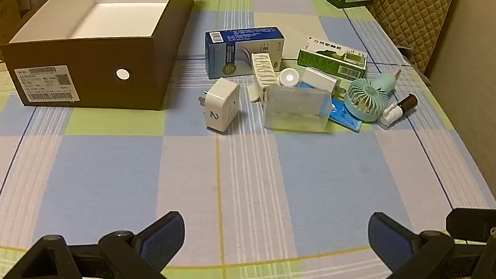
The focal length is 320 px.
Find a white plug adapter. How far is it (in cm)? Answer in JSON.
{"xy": [223, 103], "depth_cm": 38.2}
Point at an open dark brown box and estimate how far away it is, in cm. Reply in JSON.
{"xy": [113, 67], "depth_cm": 36.9}
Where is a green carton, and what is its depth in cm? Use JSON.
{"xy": [332, 60], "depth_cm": 52.9}
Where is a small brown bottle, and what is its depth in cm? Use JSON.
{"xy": [401, 108], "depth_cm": 48.1}
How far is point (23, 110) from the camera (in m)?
0.390
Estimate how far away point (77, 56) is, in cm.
34.9
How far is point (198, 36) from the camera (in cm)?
57.2
